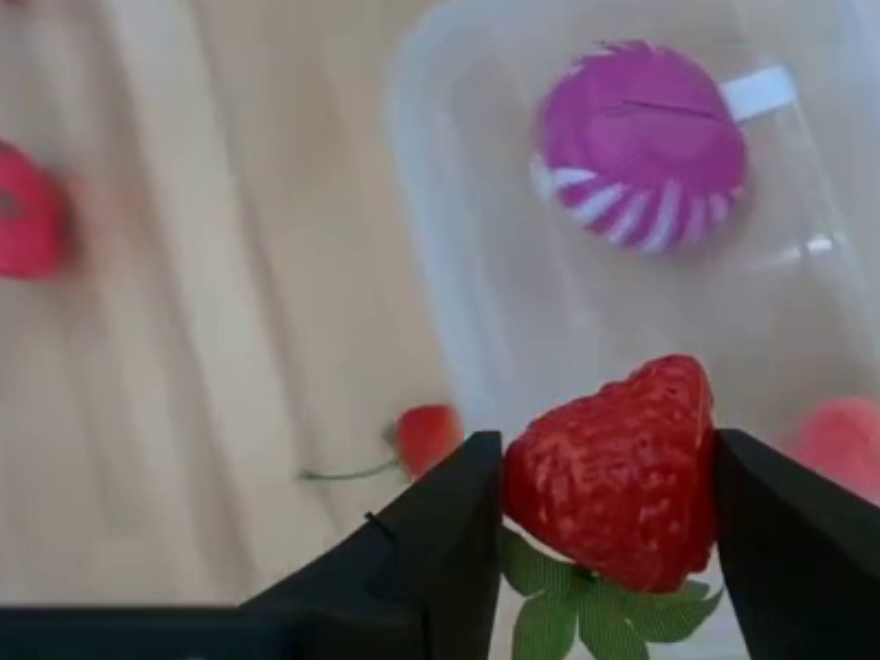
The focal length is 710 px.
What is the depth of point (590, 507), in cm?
9.3
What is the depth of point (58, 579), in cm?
32.3
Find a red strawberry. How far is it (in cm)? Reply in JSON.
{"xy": [606, 467], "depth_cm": 9.4}
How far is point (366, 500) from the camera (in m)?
0.258
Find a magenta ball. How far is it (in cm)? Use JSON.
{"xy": [643, 146], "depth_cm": 17.0}
